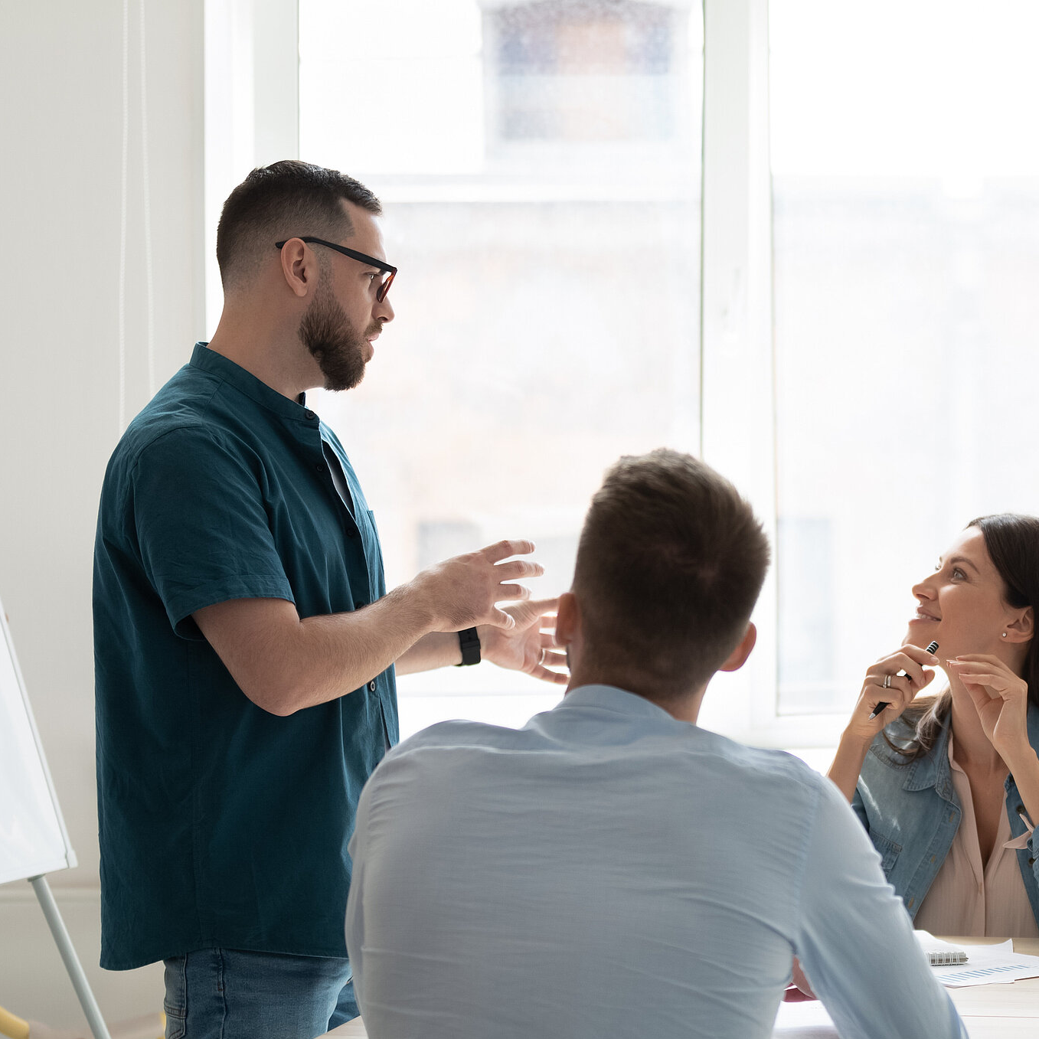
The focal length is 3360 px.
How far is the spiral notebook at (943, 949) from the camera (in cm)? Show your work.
Opposite edges: (914, 934), (967, 959)
Actual size ≈ 7.2 cm
Apparent size = √((967 - 914)² + (959 - 934)²) = 59 px
Distance from the camera = focal length · actual size / apparent size = 3360 · 7.2 / 59 = 410.0 cm
